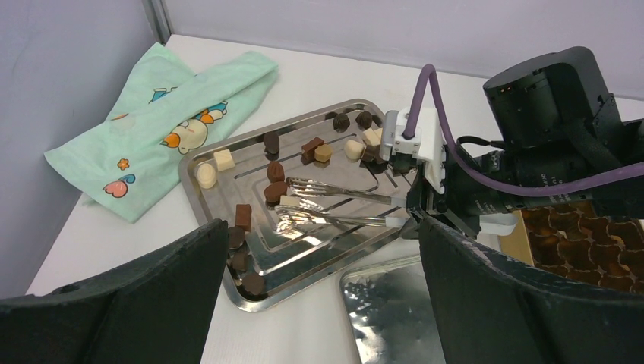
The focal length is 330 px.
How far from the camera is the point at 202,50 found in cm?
63.2

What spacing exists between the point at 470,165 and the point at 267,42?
536 millimetres

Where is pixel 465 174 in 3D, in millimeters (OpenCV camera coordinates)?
(126, -8, 298)

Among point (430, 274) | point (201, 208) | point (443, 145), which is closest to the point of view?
point (430, 274)

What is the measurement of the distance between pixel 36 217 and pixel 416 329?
0.495 meters

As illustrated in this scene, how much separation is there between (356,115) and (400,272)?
0.939 feet

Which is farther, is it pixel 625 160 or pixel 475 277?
pixel 625 160

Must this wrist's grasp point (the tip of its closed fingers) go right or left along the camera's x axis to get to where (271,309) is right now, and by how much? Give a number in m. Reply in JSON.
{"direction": "left", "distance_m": 0.064}

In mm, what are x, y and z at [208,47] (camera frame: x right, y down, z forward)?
(-233, -267, 640)

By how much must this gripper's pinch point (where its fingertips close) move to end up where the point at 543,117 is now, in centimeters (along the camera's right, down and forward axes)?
(16.2, -6.7, 9.1)

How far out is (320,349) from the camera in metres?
0.371

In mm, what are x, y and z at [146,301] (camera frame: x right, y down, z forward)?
(-44, 29, 80)

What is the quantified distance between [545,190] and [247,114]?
1.428 feet

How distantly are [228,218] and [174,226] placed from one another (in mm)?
70

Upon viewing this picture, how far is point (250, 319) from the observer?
380mm

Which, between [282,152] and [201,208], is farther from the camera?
[282,152]

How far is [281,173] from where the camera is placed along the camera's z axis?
48.1 centimetres

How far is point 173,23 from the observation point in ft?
2.141

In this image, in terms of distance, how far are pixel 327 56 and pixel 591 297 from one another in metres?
0.671

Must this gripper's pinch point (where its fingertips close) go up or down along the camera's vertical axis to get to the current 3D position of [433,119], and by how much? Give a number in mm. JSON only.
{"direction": "up", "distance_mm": 74}

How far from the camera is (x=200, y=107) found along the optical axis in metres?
0.498

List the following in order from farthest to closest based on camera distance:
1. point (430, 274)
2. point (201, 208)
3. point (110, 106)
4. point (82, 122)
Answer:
point (110, 106) > point (82, 122) > point (201, 208) > point (430, 274)

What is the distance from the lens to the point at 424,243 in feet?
0.458

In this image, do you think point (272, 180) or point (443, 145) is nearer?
point (443, 145)

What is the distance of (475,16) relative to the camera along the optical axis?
2.011 ft

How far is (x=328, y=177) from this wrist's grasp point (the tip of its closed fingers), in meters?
0.353

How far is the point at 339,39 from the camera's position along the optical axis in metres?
0.664
